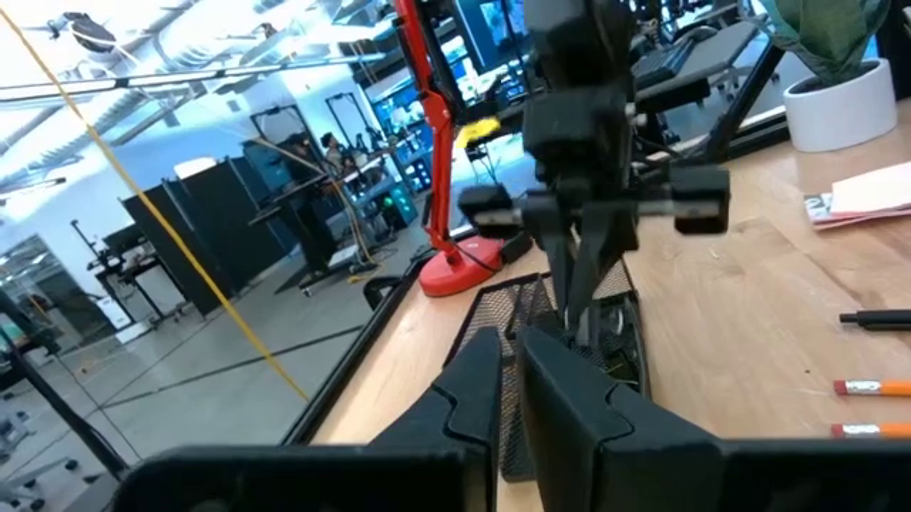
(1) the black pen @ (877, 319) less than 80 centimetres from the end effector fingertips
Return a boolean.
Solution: True
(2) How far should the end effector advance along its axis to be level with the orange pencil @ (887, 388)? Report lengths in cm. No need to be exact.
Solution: Estimated 11 centimetres.
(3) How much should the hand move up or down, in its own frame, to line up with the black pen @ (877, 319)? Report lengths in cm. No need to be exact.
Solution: The gripper's vertical error to the black pen @ (877, 319), expressed in its own frame, is 8 centimetres down.
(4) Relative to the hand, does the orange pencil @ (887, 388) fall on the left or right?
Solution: Right for the orange pencil @ (887, 388).
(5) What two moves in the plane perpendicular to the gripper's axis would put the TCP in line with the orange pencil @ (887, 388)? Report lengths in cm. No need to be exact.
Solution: It's 22 centimetres to the right and 9 centimetres down in the gripper's frame.
